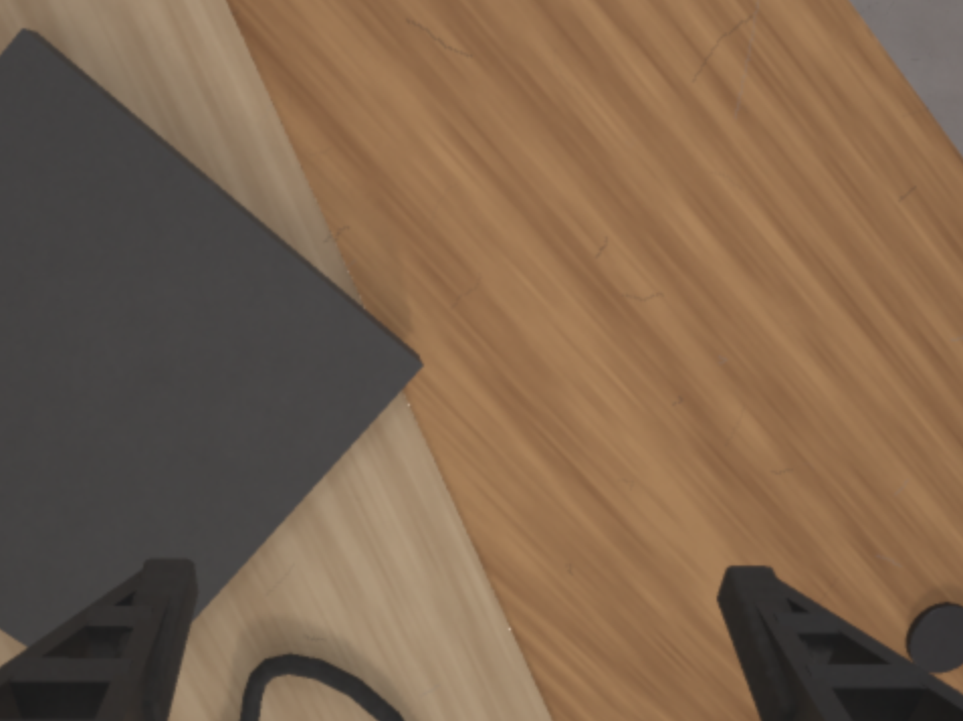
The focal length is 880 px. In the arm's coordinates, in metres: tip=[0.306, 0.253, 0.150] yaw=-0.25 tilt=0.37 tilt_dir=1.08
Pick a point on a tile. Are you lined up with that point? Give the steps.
Tile: pixel (67, 360)
Going straight down, the gripper lands at: (402, 399)
Error right in the image ≈ -0.065 m
Error up in the image ≈ 0.011 m
Image right, in the arm's axes = (cos(yaw), sin(yaw)) = (cos(-0.25), sin(-0.25)) = (0.969, -0.247)
Image up, in the arm's axes = (-sin(yaw), cos(yaw)) = (0.247, 0.969)
Move = error right * image right + error up * image up = -0.065 * (0.969, -0.247) + 0.011 * (0.247, 0.969) = (-0.060, 0.027) m
Goal = tip + move = (0.306, 0.253) + (-0.060, 0.027) = (0.246, 0.280) m
Distance to move = sqrt((-0.060)^2 + 0.027^2) = 0.066 m
Lined up (within 0.02 m)? 0.066 >= 0.02, so no
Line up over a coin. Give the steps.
Coin: pixel (941, 637)
Going straight down, the gripper lands at: (402, 399)
Error right in the image ≈ 0.132 m
Error up in the image ≈ -0.061 m
Image right, in the arm's axes = (cos(yaw), sin(yaw)) = (cos(-0.25), sin(-0.25)) = (0.969, -0.247)
Image up, in the arm's axes = (-sin(yaw), cos(yaw)) = (0.247, 0.969)
Move = error right * image right + error up * image up = 0.132 * (0.969, -0.247) + (-0.061) * (0.247, 0.969) = (0.113, -0.092) m
Goal = tip + move = (0.306, 0.253) + (0.113, -0.092) = (0.419, 0.161) m
Distance to move = sqrt(0.113^2 + (-0.092)^2) = 0.146 m
Lined up before the move (within 0.02 m)? 0.146 >= 0.02, so no
